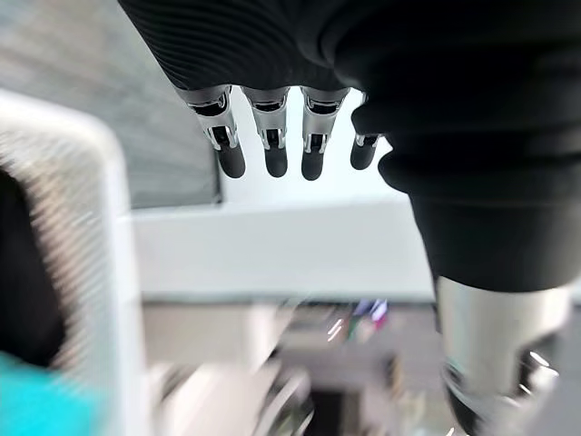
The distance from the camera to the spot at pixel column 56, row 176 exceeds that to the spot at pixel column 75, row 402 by 3.7 cm.
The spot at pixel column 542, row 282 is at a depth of 7.1 cm.
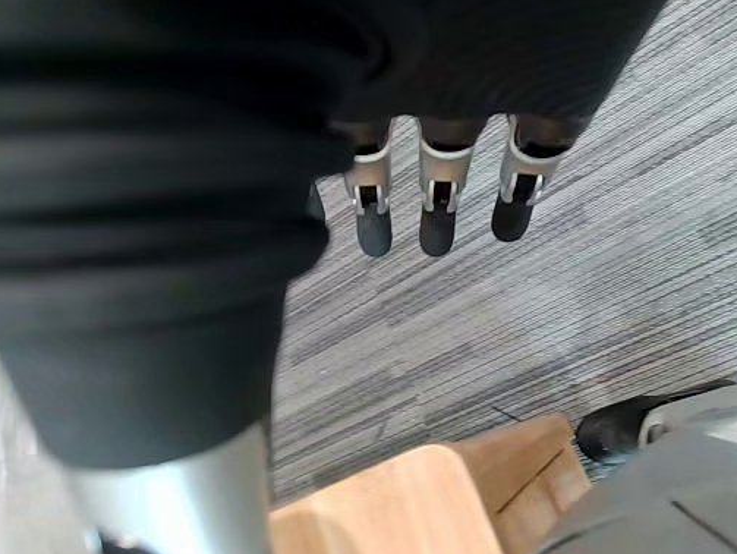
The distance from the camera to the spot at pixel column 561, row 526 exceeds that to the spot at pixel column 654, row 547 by 2.6 cm.
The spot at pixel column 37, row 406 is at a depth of 5.6 cm.
